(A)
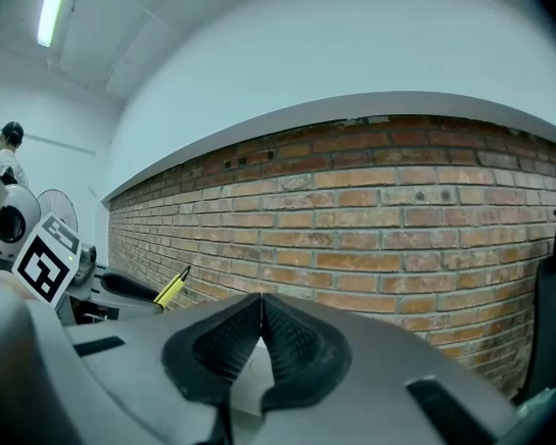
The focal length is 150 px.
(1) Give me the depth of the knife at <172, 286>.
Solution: 0.187 m from the camera.
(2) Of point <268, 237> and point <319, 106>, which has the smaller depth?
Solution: Point <319, 106> sits closer.
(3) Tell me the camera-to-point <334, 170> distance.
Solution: Roughly 0.421 m from the viewpoint.
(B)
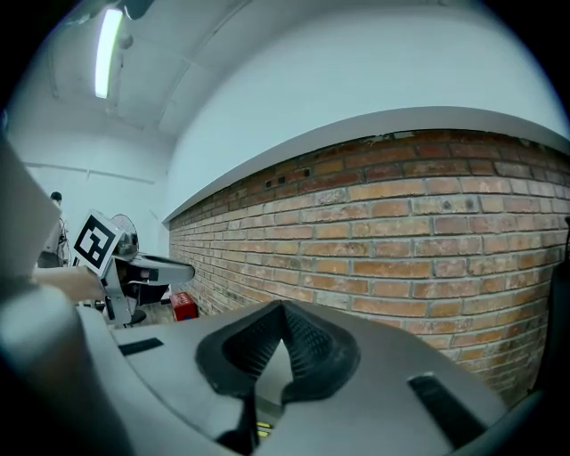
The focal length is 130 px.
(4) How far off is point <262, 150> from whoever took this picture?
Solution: That's 0.432 m.
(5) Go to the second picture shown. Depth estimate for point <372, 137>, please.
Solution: Maybe 0.349 m.
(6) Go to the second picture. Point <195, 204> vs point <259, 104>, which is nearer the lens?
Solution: Going with point <259, 104>.
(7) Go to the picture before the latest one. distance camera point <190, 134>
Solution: Its depth is about 0.477 m.
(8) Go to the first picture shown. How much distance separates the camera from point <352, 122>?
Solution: The depth is 0.398 m.
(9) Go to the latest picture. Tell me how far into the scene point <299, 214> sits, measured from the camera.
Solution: That's 0.494 m.
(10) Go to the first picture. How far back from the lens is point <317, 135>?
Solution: Somewhere near 0.440 m.
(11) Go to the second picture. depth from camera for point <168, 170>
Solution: Roughly 1.812 m from the viewpoint.
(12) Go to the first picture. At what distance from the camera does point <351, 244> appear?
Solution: That's 0.400 m.
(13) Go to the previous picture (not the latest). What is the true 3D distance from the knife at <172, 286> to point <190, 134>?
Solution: ~0.548 m
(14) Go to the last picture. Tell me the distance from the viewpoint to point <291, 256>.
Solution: About 0.499 m from the camera.
